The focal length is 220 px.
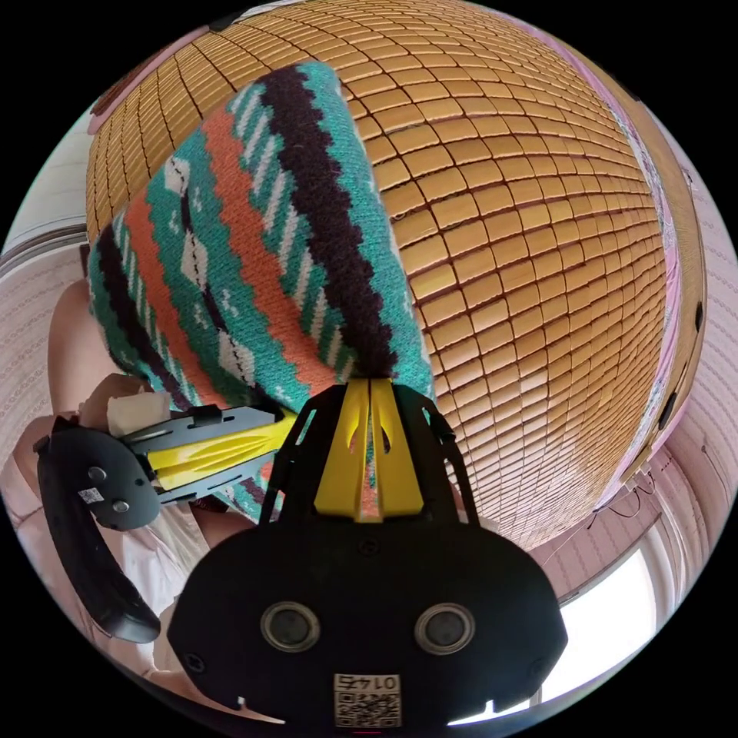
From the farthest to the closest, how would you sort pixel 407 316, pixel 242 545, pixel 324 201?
1. pixel 407 316
2. pixel 324 201
3. pixel 242 545

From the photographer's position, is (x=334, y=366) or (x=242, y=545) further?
(x=334, y=366)

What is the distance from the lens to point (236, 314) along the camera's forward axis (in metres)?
0.108

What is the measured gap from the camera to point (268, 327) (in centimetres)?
11.3

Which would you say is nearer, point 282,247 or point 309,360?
point 282,247

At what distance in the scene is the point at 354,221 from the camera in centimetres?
8.6

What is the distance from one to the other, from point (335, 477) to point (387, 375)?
0.073m

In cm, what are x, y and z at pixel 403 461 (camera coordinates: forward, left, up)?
(7.3, -1.2, -3.0)

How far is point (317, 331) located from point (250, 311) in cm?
4.1

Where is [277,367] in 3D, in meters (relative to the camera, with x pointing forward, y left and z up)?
(0.125, 0.056, 0.006)

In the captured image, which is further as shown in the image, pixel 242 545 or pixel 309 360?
pixel 309 360

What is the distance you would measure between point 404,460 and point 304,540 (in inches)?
1.67

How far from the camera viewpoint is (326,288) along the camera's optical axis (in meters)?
0.103

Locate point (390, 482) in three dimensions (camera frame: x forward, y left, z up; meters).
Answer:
(0.066, -0.007, -0.035)

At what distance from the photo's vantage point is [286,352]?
4.76 inches

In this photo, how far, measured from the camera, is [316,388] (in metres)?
0.135

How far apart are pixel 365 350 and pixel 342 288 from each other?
3.6cm

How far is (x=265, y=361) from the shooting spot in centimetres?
12.4

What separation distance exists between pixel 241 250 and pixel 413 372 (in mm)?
120

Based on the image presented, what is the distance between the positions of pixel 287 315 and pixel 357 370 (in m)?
0.051

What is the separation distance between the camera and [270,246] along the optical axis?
9.1 cm

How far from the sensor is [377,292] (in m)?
0.104

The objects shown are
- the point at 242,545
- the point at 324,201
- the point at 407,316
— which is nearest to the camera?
the point at 242,545
